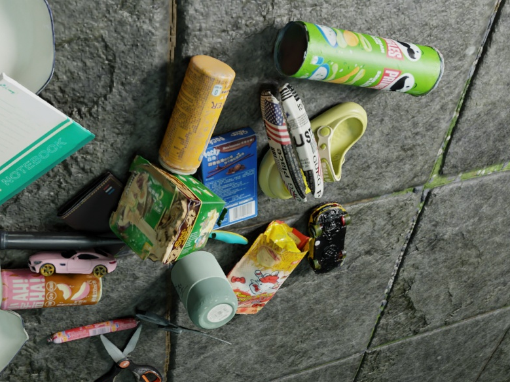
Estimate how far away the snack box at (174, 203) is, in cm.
82.4
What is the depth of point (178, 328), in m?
0.99
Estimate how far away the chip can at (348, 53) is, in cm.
79.9
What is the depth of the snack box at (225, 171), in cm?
88.2
